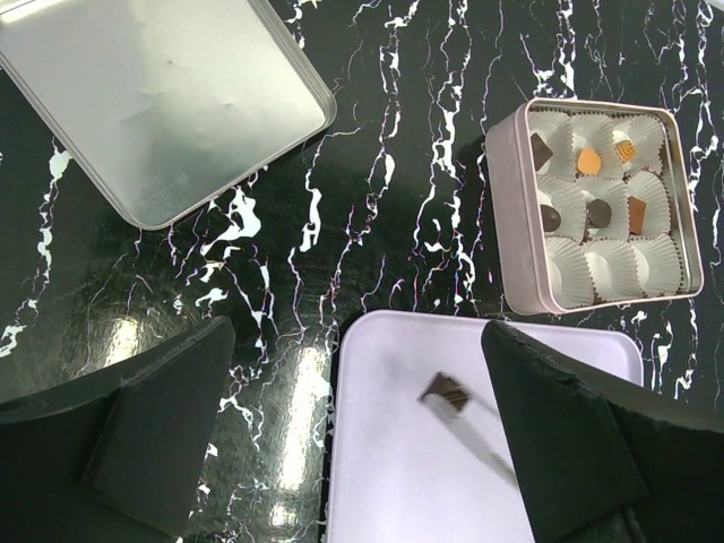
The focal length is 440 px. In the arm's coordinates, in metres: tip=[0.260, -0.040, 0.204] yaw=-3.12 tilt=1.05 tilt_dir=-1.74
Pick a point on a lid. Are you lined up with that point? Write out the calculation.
Lid: pixel (158, 102)
Going straight down, the gripper lands at: (276, 337)
Error right in the image ≈ -0.094 m
Error up in the image ≈ 0.170 m
Image right, in the arm's axes = (cos(yaw), sin(yaw)) = (cos(-3.12), sin(-3.12)) = (-1.000, -0.022)
Image up, in the arm's axes = (-sin(yaw), cos(yaw)) = (0.022, -1.000)
Move = error right × image right + error up × image up = -0.094 × (-1.000, -0.022) + 0.170 × (0.022, -1.000) = (0.098, -0.168) m
Goal = tip + move = (0.260, -0.040) + (0.098, -0.168) = (0.358, -0.208) m
Distance to move = √(0.098² + (-0.168)²) = 0.194 m
Lined up (within 0.02 m)? 0.194 ≥ 0.02, so no
